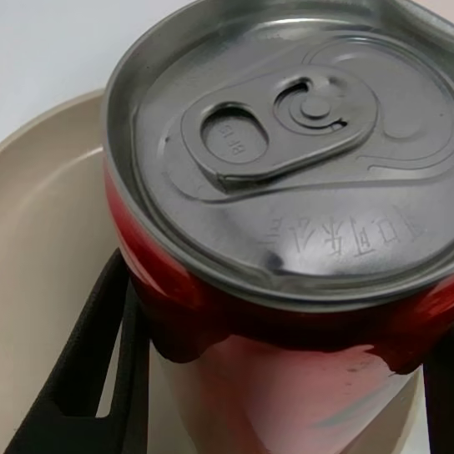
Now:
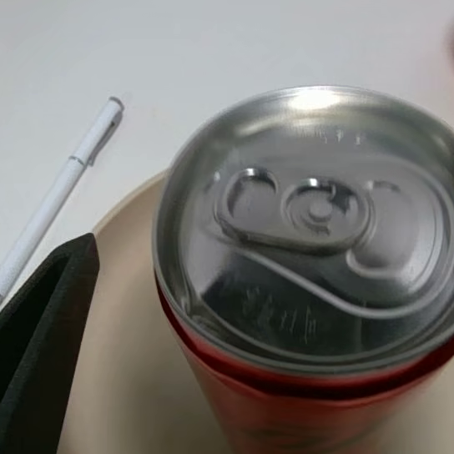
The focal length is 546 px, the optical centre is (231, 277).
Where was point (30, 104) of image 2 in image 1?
out of view
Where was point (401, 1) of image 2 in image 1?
out of view
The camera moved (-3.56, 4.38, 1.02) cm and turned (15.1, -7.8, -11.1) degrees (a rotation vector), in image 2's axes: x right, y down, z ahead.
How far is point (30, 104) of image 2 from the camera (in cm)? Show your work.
Same point in image 1: out of view, so can't triangulate
Depth ≈ 33.4 cm
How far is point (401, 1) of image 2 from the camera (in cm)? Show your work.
Same point in image 1: out of view, so can't triangulate
Depth ≈ 37.2 cm
